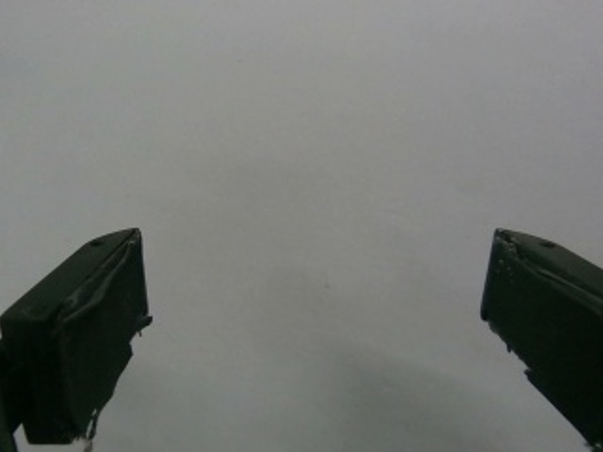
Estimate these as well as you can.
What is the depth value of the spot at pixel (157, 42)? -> approx. 229 mm
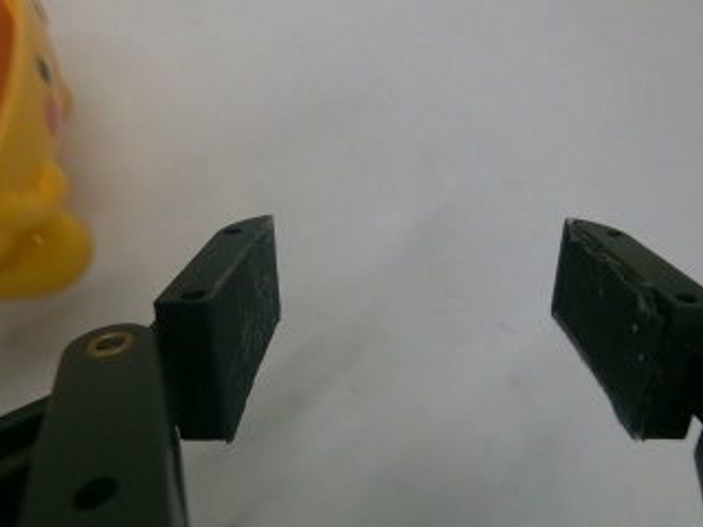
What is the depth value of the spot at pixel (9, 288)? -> approx. 131 mm
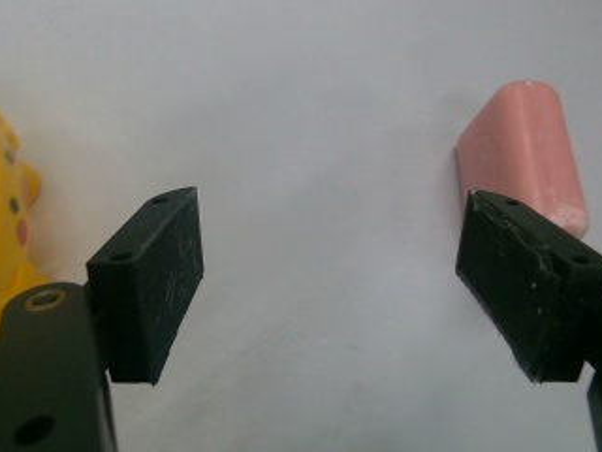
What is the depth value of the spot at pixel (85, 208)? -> approx. 199 mm
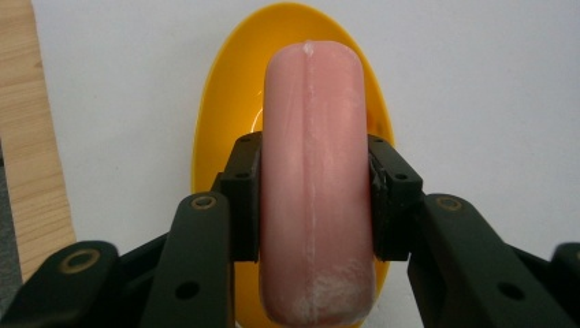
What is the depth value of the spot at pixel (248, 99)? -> approx. 128 mm
